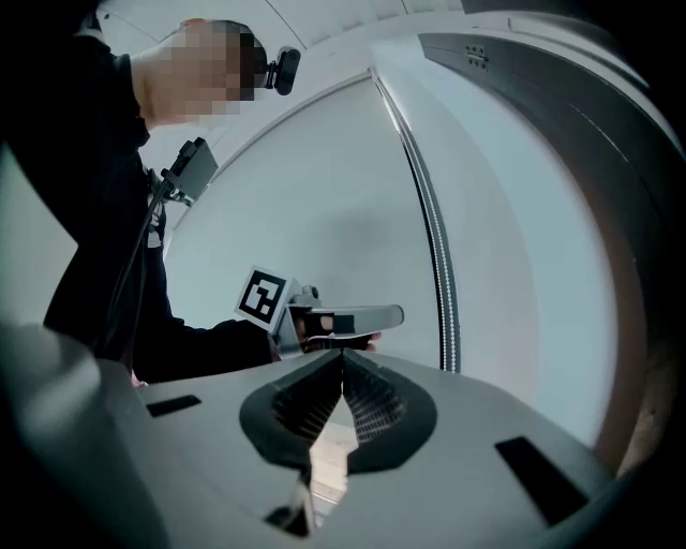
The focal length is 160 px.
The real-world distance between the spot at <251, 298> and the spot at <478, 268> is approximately 39.7 cm.
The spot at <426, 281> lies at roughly 34.0 cm from the camera.
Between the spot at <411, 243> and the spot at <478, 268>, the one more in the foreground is the spot at <478, 268>.
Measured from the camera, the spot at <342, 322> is 17.0 cm away.
